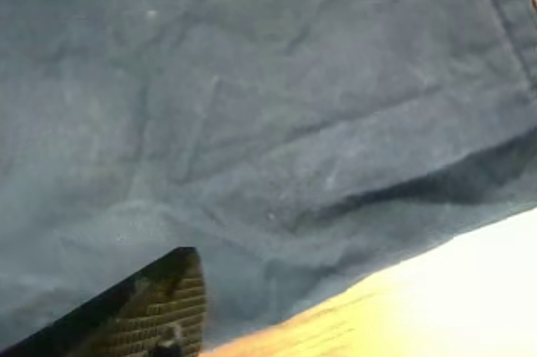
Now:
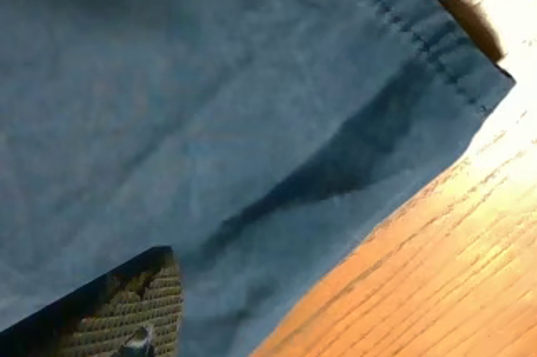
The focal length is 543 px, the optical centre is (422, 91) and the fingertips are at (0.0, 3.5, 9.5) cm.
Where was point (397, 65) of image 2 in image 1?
[526, 127]
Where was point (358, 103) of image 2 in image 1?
[486, 144]
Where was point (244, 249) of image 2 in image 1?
[359, 221]
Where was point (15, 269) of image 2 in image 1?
[165, 179]
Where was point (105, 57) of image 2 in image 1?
[332, 53]
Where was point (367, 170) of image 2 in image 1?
[479, 193]
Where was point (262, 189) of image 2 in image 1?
[389, 182]
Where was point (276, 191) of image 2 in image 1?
[399, 186]
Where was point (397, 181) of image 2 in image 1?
[500, 207]
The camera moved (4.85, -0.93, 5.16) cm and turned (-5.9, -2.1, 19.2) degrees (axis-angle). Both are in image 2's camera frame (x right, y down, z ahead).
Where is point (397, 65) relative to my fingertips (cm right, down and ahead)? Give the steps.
In image 1: (526, 127)
Lens distortion: small
Without the rotation = (526, 127) rotated by (5.9, 2.1, -19.2) degrees = (543, 32)
Parallax in x = 543 - 397 = 146 px
Pixels from centre = 543 - 422 = 121 px
Depth = (focal length × move right - pixels from centre × move ahead) / parallax = (543 × 4.85 - 121 × 5.16) / 146 = (2633.55 - 624.36) / 146 = 2009.19 / 146 = 13.8 cm
Right of the camera = (x - centre x) × depth / focal length = (397 - 422) × 13.8 / 543 = -0.6 cm
Down from the camera = (y - centre y) × depth / focal length = (65 - 91) × 13.8 / 543 = -0.7 cm
Offset = (right, down, depth) - fingertips = (-0.6, -0.7, 13.8) - (0.0, 3.5, 9.5) = (-0.6, -4.2, 4.3) cm
Would the fingertips close on that exact spot? no
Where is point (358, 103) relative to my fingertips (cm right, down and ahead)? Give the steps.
In image 1: (486, 144)
Lens distortion: small
Without the rotation = (486, 144) rotated by (5.9, 2.1, -19.2) degrees = (510, 62)
Parallax in x = 510 - 358 = 152 px
Pixels from centre = 510 - 422 = 88 px
Depth = (focal length × move right - pixels from centre × move ahead) / parallax = (543 × 4.85 - 88 × 5.16) / 152 = (2633.55 - 454.08) / 152 = 2179.47 / 152 = 14.3 cm
Right of the camera = (x - centre x) × depth / focal length = (358 - 422) × 14.3 / 543 = -1.7 cm
Down from the camera = (y - centre y) × depth / focal length = (103 - 91) × 14.3 / 543 = 0.3 cm
Offset = (right, down, depth) - fingertips = (-1.7, 0.3, 14.3) - (0.0, 3.5, 9.5) = (-1.7, -3.2, 4.8) cm
Would the fingertips close on that exact spot? no
